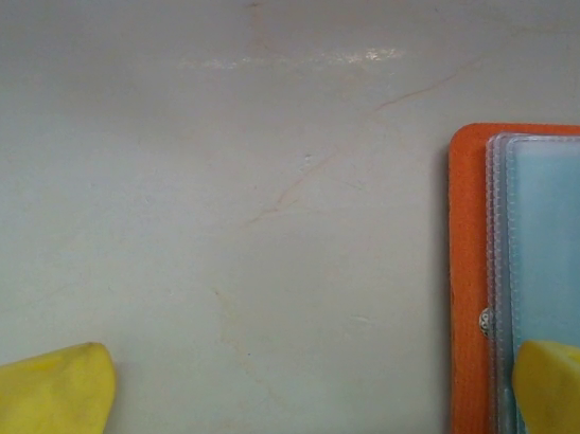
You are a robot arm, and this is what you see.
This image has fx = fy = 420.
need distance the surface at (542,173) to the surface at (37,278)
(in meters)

0.129 m

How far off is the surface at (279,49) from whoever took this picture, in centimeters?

11.4 cm

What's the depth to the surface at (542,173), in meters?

0.103 m

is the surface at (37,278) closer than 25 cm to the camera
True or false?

true

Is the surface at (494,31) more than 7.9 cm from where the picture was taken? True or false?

true

